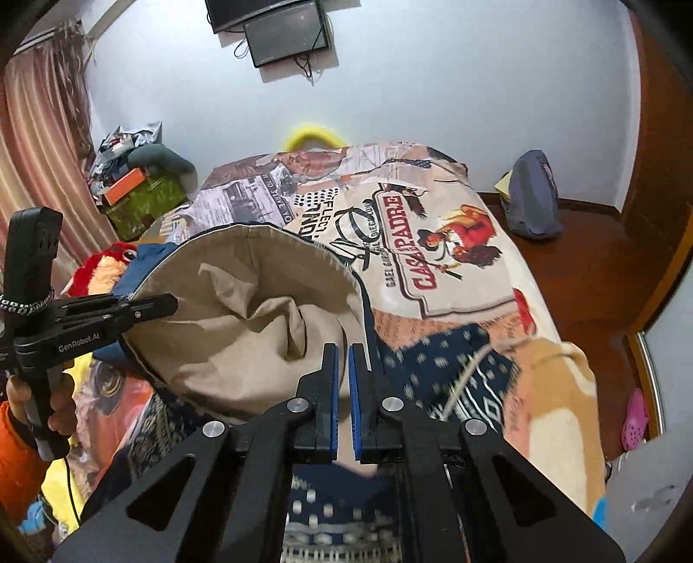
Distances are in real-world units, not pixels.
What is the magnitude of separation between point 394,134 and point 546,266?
996 mm

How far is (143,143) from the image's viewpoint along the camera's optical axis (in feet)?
3.83

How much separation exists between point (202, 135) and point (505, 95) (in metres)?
1.74

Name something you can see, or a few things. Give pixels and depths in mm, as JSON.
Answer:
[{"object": "grey backpack", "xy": [532, 198], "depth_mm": 1005}, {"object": "printed blanket", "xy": [433, 243], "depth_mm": 465}]

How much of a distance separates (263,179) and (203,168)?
1.18m

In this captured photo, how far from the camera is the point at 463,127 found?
108.2cm

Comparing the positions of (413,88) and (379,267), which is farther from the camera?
(413,88)

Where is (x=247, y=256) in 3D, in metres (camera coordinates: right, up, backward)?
(-0.081, 0.028, -0.227)

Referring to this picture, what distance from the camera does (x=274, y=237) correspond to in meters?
0.22

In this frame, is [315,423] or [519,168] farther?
[519,168]

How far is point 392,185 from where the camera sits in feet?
1.73

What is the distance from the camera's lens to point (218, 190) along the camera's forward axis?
2.043 feet

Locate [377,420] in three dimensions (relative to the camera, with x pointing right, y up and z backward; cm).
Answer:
(1.2, -4.1, -7.5)

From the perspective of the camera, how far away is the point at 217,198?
61.0 cm

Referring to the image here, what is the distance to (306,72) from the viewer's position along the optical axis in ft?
3.30

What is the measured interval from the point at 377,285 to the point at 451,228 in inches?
8.68

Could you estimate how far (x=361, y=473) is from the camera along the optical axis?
18.8 centimetres

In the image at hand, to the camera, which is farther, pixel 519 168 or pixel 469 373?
pixel 519 168
